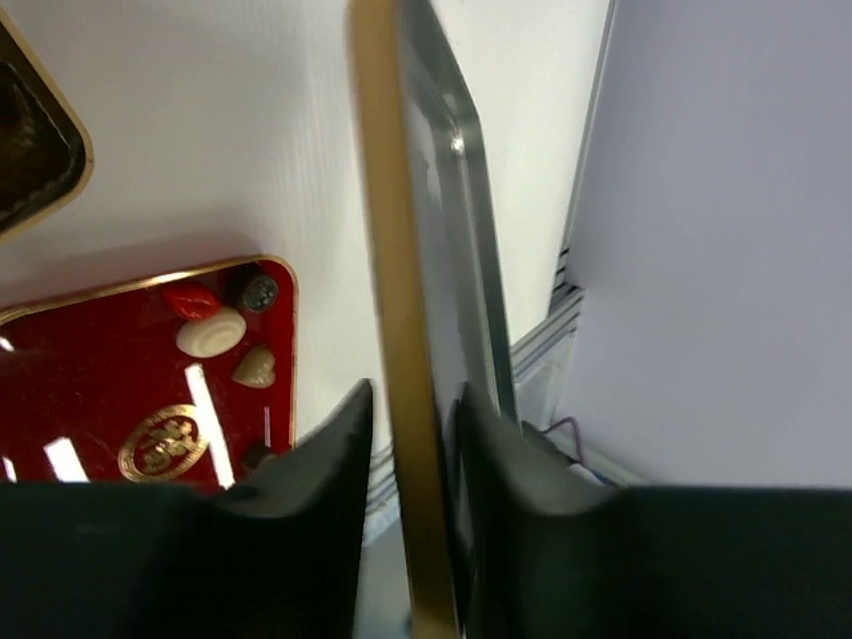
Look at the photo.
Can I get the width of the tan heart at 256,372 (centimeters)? ~2.6 centimeters
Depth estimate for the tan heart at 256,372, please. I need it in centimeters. ~33.6 centimeters
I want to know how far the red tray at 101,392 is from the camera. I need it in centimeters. ~27.0 centimeters
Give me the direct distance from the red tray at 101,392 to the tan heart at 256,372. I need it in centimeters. ~8.9 centimeters
